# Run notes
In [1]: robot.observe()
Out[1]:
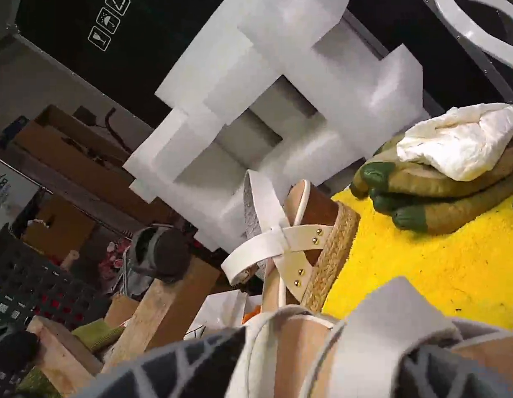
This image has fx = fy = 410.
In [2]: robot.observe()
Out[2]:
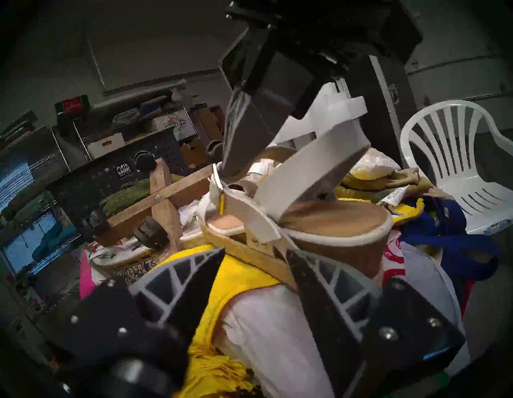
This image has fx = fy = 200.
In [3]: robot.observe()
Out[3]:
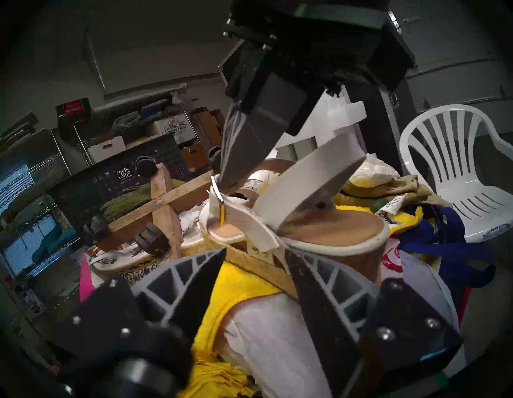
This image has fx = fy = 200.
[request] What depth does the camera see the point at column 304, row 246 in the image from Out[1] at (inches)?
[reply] Approximately 13.1 inches.
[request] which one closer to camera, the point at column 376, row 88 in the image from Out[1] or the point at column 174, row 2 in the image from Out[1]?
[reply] That would be the point at column 376, row 88 in the image from Out[1].
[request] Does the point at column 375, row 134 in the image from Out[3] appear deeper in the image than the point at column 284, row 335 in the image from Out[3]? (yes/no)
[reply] Yes
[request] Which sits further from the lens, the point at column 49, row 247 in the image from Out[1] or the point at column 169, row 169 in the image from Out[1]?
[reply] Probably the point at column 49, row 247 in the image from Out[1].
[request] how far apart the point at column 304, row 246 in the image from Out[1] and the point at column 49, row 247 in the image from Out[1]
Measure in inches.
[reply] Roughly 82.7 inches in a straight line.
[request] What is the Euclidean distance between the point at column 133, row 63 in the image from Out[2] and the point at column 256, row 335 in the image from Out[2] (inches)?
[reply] Approximately 121.4 inches.
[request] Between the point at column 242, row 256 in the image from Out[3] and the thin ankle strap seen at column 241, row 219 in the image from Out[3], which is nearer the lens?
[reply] The thin ankle strap seen at column 241, row 219 in the image from Out[3] is nearer the lens.
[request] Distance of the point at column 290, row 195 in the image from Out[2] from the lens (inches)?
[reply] Its depth is about 4.6 inches.
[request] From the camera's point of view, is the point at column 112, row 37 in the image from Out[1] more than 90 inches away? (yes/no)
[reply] No
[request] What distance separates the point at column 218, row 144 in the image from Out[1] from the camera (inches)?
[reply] Its depth is about 53.8 inches.
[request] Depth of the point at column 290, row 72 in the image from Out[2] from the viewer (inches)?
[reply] It's roughly 4.0 inches from the lens.
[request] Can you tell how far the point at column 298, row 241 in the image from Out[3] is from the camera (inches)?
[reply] 4.7 inches from the camera.
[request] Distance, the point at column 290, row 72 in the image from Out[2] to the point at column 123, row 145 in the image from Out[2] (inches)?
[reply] It's about 83.9 inches.
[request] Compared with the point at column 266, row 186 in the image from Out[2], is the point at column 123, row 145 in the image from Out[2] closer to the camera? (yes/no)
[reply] No
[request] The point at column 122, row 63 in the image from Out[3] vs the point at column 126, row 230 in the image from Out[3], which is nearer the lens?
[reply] Looks like the point at column 126, row 230 in the image from Out[3].
